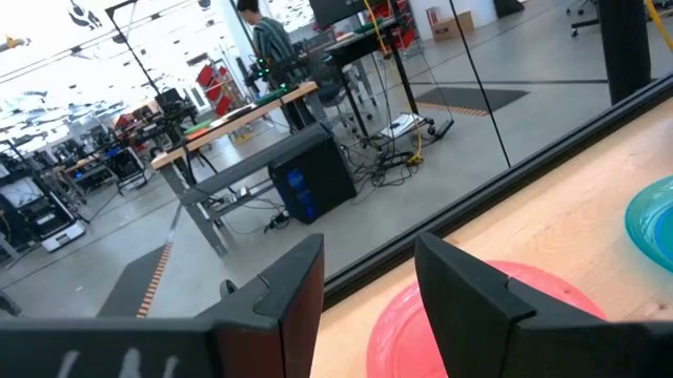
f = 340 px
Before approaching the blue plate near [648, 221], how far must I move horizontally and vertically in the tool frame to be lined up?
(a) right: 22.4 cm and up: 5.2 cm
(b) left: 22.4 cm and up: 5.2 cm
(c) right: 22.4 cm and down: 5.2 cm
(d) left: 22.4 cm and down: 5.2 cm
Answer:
(c) right: 22.4 cm and down: 5.2 cm
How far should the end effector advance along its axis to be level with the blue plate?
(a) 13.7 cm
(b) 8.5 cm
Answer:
(a) 13.7 cm
